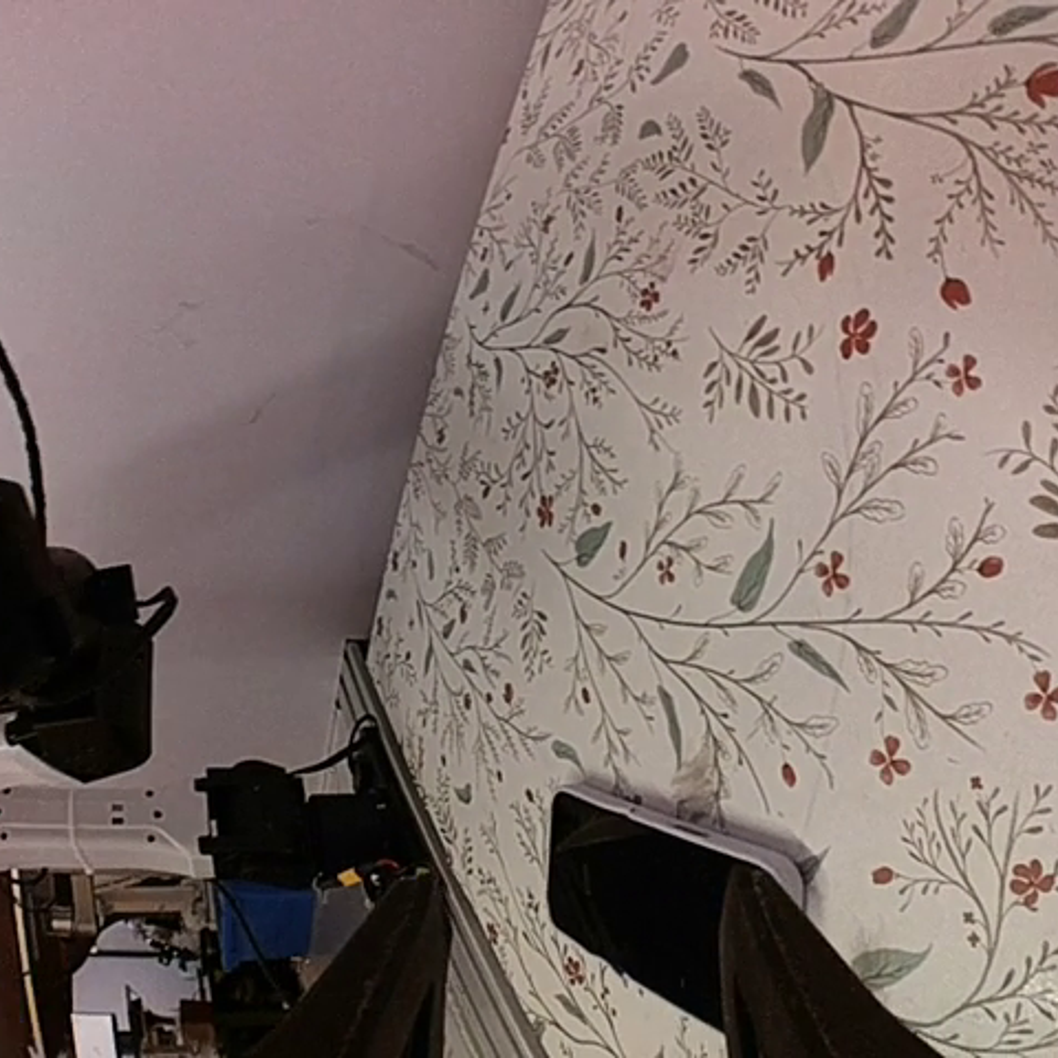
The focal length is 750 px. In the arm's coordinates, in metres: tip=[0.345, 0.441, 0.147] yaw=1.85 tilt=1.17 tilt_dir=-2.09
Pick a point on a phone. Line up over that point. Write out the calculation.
Phone: at (638, 876)
Spot straight below the gripper: (1030, 795)
Gap right in the picture ≈ -0.160 m
Gap up in the picture ≈ -0.032 m
Picture right, in the arm's axes = (cos(yaw), sin(yaw)) = (cos(1.85), sin(1.85)) = (-0.276, 0.961)
Picture up, in the arm's axes = (-sin(yaw), cos(yaw)) = (-0.961, -0.276)
Move = gap right * picture right + gap up * picture up = -0.160 * (-0.276, 0.961) + (-0.032) * (-0.961, -0.276) = (0.075, -0.145) m
Goal = tip + move = (0.345, 0.441) + (0.075, -0.145) = (0.420, 0.296) m
Length of the move = sqrt(0.075^2 + (-0.145)^2) = 0.163 m
Already lined up (within 0.02 m)? 0.163 >= 0.02, so no
